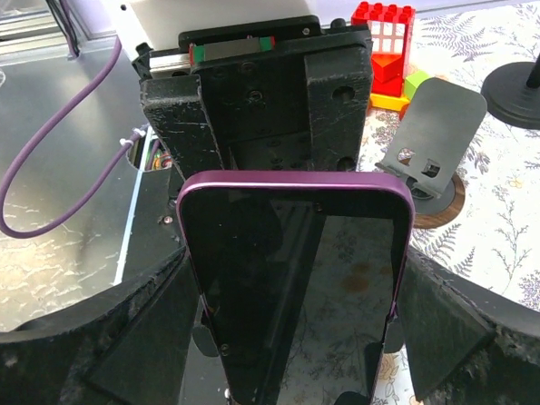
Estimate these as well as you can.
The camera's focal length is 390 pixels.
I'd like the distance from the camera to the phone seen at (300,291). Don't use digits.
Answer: Thirteen centimetres.
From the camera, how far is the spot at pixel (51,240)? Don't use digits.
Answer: Forty-eight centimetres.
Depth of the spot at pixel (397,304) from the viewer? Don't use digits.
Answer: Thirteen centimetres.
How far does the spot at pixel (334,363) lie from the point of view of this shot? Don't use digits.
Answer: Fifteen centimetres.
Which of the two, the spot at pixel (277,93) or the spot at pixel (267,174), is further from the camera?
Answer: The spot at pixel (277,93).
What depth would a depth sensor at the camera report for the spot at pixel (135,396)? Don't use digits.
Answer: Nine centimetres.
